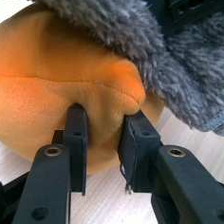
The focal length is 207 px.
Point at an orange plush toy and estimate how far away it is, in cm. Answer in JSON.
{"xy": [45, 110], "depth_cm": 9.7}
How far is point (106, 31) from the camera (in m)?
0.085
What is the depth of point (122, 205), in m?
0.159
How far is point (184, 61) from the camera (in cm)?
9.9
